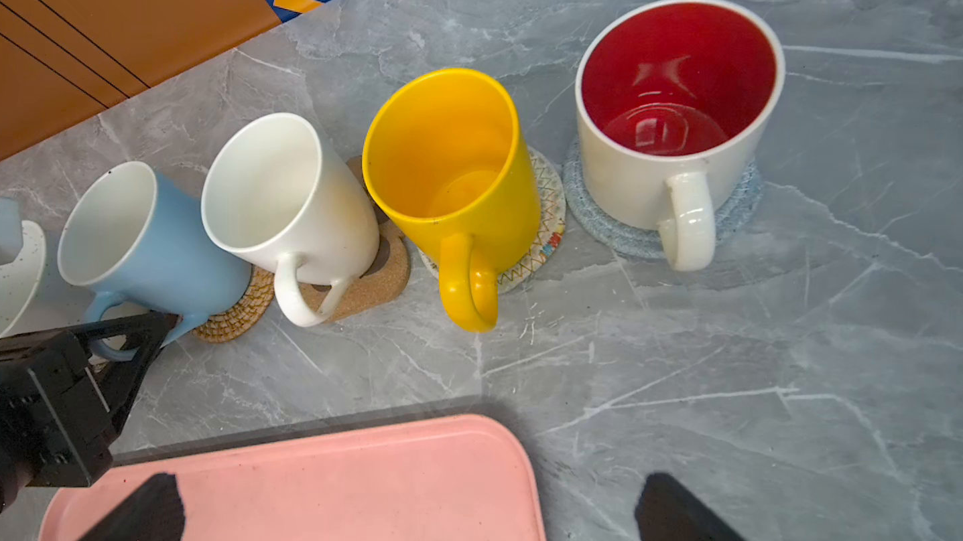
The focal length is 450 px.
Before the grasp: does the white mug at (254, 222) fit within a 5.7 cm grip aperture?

no

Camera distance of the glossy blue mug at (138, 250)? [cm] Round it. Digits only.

27

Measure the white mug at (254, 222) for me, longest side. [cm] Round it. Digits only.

11

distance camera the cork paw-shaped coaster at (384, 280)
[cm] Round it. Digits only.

32

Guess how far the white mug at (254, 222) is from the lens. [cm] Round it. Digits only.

29

